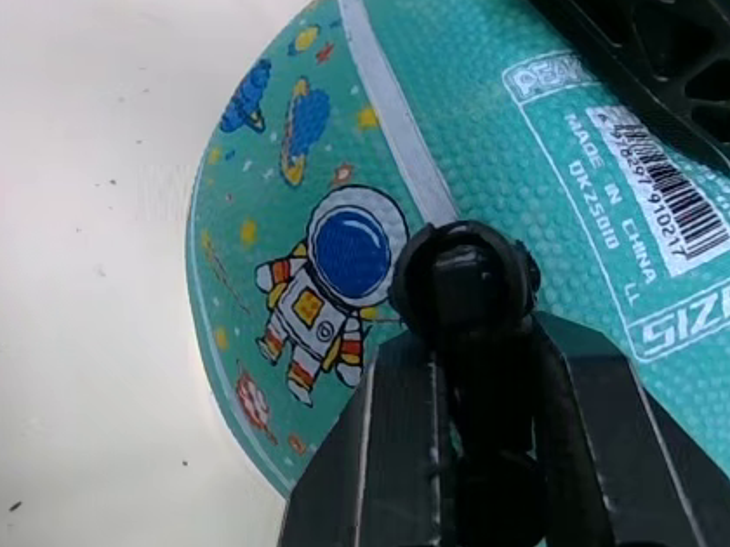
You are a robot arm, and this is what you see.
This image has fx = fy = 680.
Operator: distance camera pixel (534, 105)
Use m. Digits only.
Robot: 0.106
Operator: Which of pixel (423, 77) and pixel (557, 375) is at the front, depth-wise?
Robot: pixel (557, 375)
Operator: Is the camera more than 0.058 metres away from pixel (597, 177)? True or false?
Robot: True
Operator: which of pixel (550, 65) and pixel (129, 530) does the camera see from farther away
Robot: pixel (129, 530)
Operator: is the camera less than 0.11 metres away from pixel (96, 408)
True or false?
Robot: False
Operator: In three-dimensional space, how far apart are pixel (557, 375) and pixel (423, 77)? Use m. Digits only.
Robot: 0.058
Operator: If I drew a straight line from pixel (550, 65) to pixel (534, 105), how long would it be? Use m. Digits only.
Robot: 0.008
Operator: Pixel (597, 177) from pixel (129, 530), distance? Use m. Digits only.
Robot: 0.155
